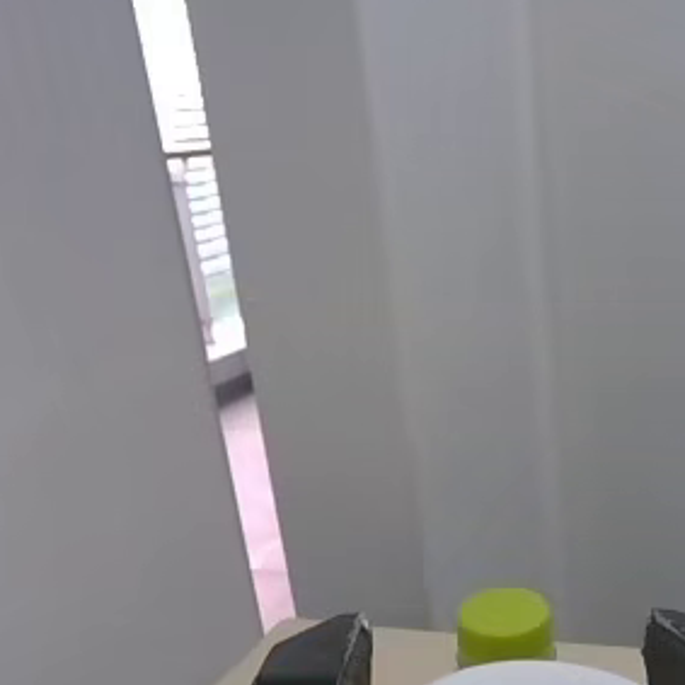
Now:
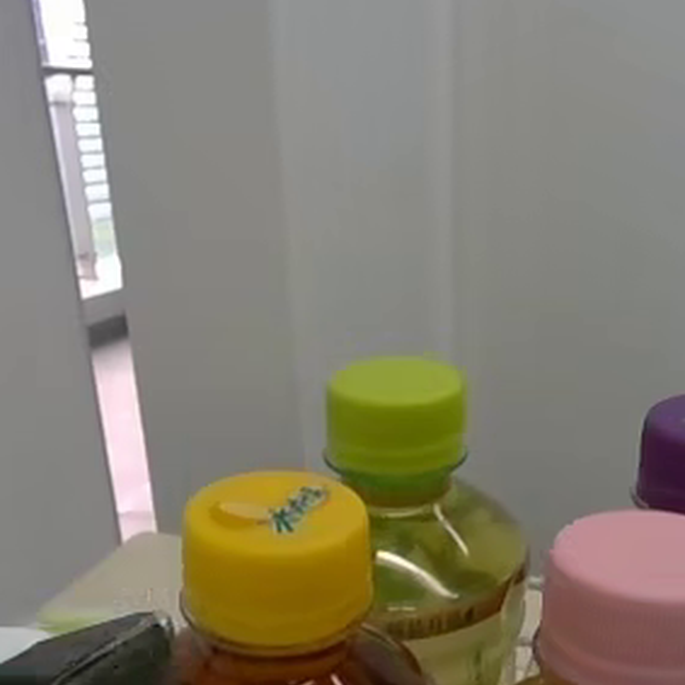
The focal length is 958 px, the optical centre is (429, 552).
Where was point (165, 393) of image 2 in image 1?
[290, 461]
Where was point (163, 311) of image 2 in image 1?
[292, 398]
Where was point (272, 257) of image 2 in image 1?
[382, 341]
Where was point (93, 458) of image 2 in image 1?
[231, 525]
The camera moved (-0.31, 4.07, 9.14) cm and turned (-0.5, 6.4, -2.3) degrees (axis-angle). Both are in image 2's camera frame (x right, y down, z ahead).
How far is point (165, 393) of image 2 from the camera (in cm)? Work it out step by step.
Same point in image 1: (290, 461)
Lens distortion: small
Corrected for the turn = (290, 461) rotated by (0.5, -6.4, 2.3) degrees = (182, 443)
Disparity in y = 443 - 393 = 50 px
Pixels from centre = 443 - 552 = -109 px
Depth = (focal length · move down - pixels from centre · move ahead) / disparity = (958 · 4.07 - (-109) · 9.14) / 50 = (3899.06 - (-996.26)) / 50 = 4895.32 / 50 = 97.9 cm
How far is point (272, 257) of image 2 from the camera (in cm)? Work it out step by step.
Same point in image 1: (382, 341)
Lens distortion: small
Corrected for the turn = (382, 341) rotated by (0.5, -6.4, 2.3) degrees = (282, 326)
Disparity in y = 326 - 257 = 69 px
Pixels from centre = 326 - 552 = -226 px
Depth = (focal length · move down - pixels from centre · move ahead) / disparity = (958 · 4.07 - (-226) · 9.14) / 69 = (3899.06 - (-2065.64)) / 69 = 5964.7 / 69 = 86.4 cm
